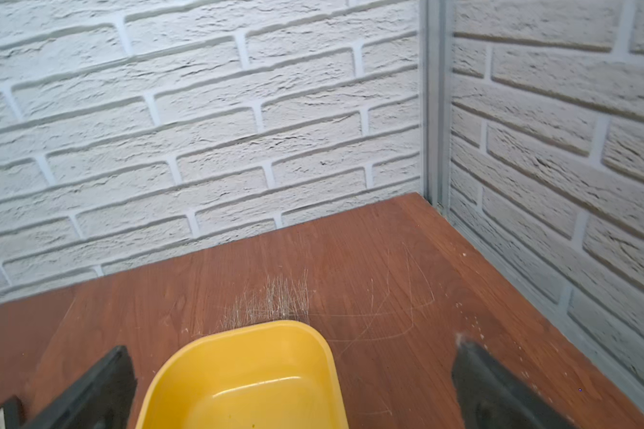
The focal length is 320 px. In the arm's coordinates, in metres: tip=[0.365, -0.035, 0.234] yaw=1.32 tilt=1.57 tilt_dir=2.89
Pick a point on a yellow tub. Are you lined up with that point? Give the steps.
Yellow tub: at (246, 391)
Going straight down, the gripper lands: below the image
Offset right in the image ≈ -0.098 m
Offset up in the image ≈ 0.144 m
Image right, in the arm's axes = (cos(yaw), sin(yaw)) = (cos(1.32), sin(1.32)) = (0.248, 0.969)
Image up, in the arm's axes = (-sin(yaw), cos(yaw)) = (-0.969, 0.248)
Move = offset right * image right + offset up * image up = -0.098 * (0.248, 0.969) + 0.144 * (-0.969, 0.248) = (-0.164, -0.059) m
Target = tip + move = (0.365, -0.035) + (-0.164, -0.059) = (0.201, -0.094) m
Length of the move = sqrt((-0.164)^2 + (-0.059)^2) = 0.174 m
Lined up (within 0.02 m)? 0.174 >= 0.02, so no
